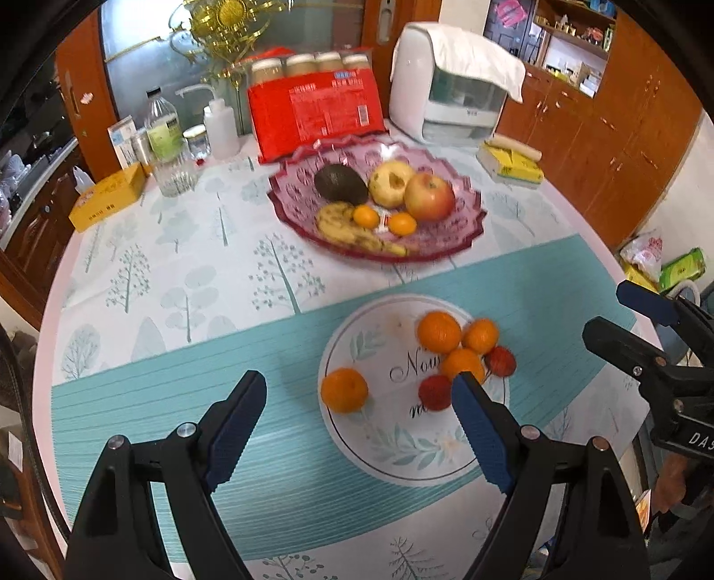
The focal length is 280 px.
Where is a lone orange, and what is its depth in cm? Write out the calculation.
Pixel: (344, 389)
Edges: (333, 370), (354, 412)
Apparent size = √((354 − 333)² + (412 − 370)²) = 47 px
Physical size ≈ 4.0 cm
Depth = focal length × physical size / apparent size = 280 × 4.0 / 47 = 23.8 cm
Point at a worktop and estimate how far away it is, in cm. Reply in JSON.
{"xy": [178, 267], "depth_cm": 31.2}
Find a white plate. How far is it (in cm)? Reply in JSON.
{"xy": [401, 450], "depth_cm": 22.3}
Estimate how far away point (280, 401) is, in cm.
24.0
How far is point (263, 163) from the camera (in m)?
0.450
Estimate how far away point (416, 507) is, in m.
0.194
